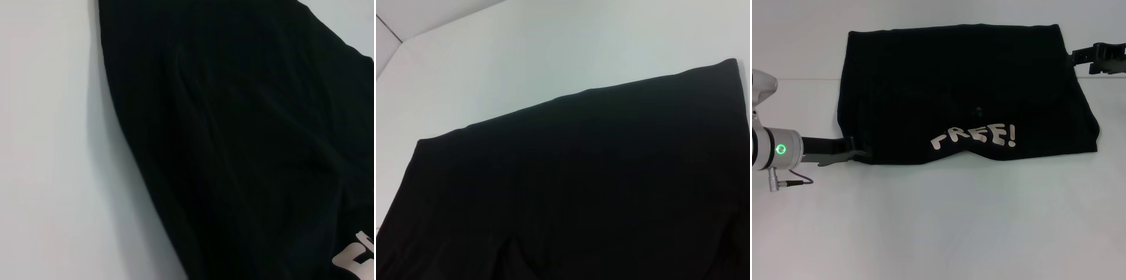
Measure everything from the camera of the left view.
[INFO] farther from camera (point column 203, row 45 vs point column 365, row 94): Point column 365, row 94.
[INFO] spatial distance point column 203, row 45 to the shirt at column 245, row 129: 86 millimetres.
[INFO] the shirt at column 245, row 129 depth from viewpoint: 303 millimetres.
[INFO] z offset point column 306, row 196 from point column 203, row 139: 54 millimetres.
